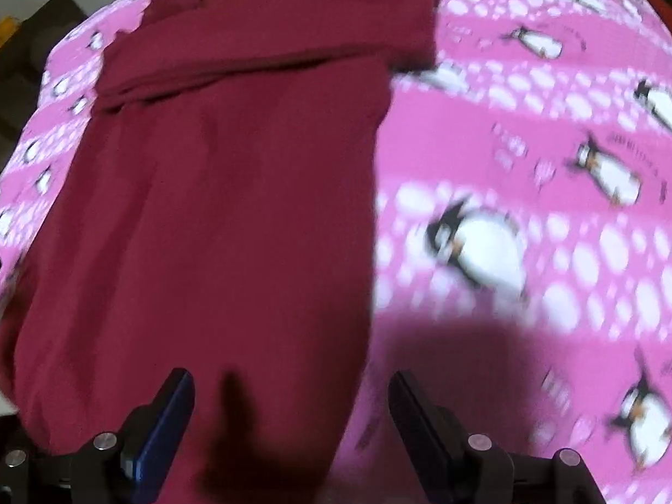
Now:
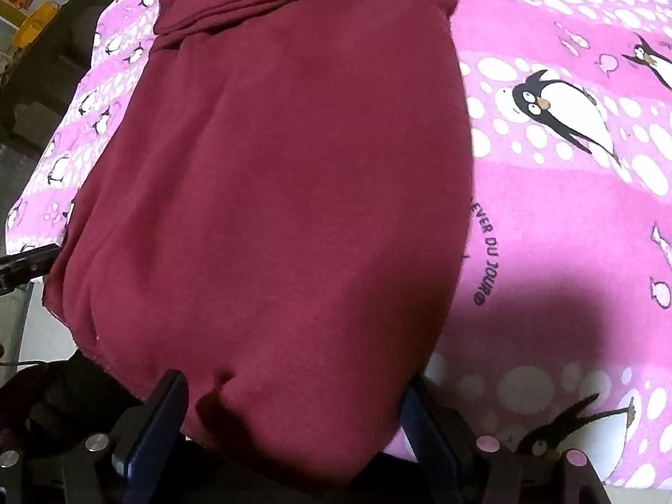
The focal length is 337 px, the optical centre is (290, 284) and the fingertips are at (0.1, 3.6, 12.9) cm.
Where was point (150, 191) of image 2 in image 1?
[83, 291]
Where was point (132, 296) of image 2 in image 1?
[74, 405]
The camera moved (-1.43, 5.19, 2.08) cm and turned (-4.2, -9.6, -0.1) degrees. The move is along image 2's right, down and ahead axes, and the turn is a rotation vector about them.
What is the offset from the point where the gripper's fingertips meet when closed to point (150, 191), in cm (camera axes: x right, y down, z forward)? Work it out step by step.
Same point in image 1: (83, 291)
Lens distortion: too large to triangulate
Depth ≈ 18.5 cm
Right of the camera ≈ -8.4 cm
Down from the camera ≈ -5.6 cm
Offset = (right, down, depth) - fingertips = (-8.4, -5.6, 18.5) - (0.1, 3.6, 12.9) = (-8.5, -9.2, 5.6) cm
Between the fingers? no
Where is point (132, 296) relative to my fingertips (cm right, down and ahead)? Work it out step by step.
Same point in image 1: (74, 405)
Lens distortion: too large to triangulate
Depth ≈ 15.8 cm
Right of the camera ≈ -8.0 cm
Down from the camera ≈ 0.6 cm
Offset = (right, down, depth) - fingertips = (-8.0, 0.6, 15.8) - (0.1, 3.6, 12.9) = (-8.1, -3.0, 2.9) cm
Between the fingers? no
